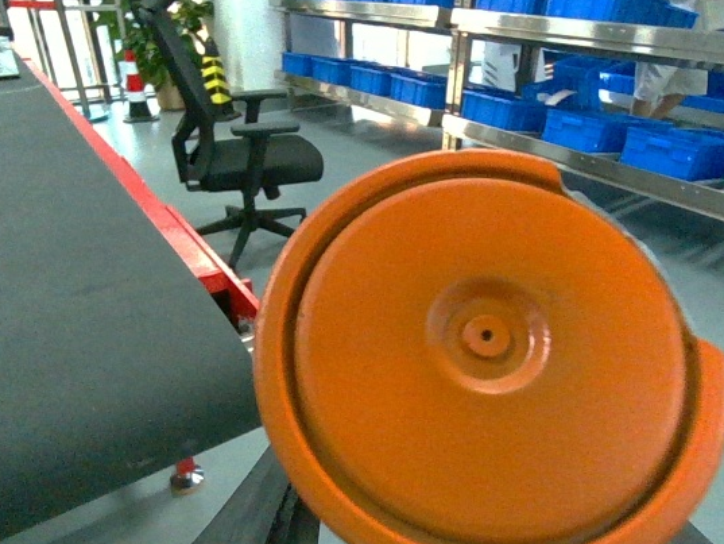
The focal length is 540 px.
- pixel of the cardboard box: Can't see any cardboard box
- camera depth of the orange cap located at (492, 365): 2.5 in
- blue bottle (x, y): Not in the image
